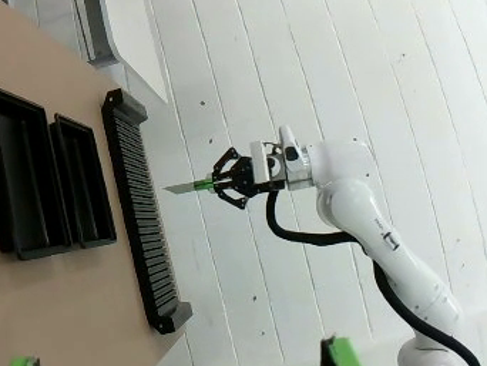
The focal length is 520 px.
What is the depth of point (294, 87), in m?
2.10
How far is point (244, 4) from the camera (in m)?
2.17
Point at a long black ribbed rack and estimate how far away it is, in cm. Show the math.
Position in the image: (121, 111)
Opposite edges: (117, 90), (173, 331)
Size in the image = sqrt((173 - 117)**2 + (331 - 90)**2) = 247 px
Actual size ~ 47.1 cm
Distance from the camera = focal length * actual size / size in the image = 520 * 47.1 / 247 = 99.2 cm
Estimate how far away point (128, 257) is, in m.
0.91
